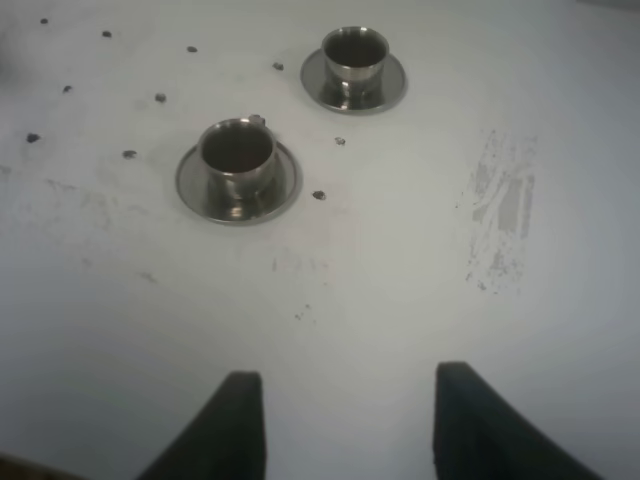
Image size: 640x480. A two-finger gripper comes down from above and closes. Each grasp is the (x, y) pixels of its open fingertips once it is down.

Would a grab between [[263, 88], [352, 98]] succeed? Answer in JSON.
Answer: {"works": false, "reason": "finger_hits_object"}

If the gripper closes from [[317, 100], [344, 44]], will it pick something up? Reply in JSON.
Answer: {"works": true}

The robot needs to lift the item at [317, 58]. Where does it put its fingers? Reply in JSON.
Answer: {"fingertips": [[309, 70], [397, 76]]}

